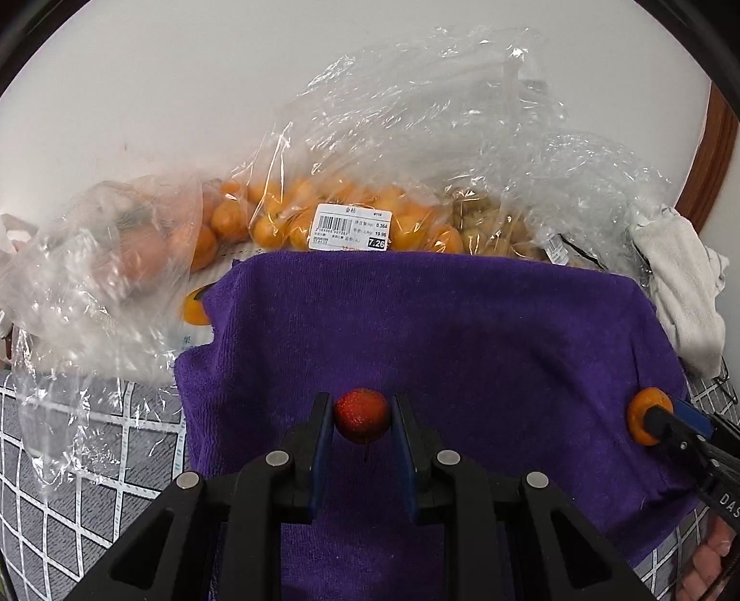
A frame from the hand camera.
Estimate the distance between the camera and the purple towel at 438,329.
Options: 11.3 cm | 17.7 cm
17.7 cm
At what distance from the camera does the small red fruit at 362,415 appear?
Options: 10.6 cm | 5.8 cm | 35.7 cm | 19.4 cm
10.6 cm
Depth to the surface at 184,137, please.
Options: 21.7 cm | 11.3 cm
21.7 cm
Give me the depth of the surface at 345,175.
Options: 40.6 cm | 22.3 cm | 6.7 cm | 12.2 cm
22.3 cm
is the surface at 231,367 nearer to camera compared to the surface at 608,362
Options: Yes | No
Yes
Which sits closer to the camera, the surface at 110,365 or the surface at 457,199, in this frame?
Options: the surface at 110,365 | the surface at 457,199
the surface at 110,365
